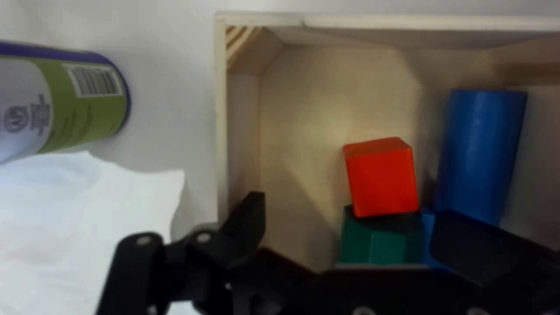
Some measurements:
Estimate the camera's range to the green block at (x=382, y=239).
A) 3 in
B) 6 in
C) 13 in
B
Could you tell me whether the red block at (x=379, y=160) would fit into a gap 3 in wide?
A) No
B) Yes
B
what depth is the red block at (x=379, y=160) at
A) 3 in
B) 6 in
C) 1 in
B
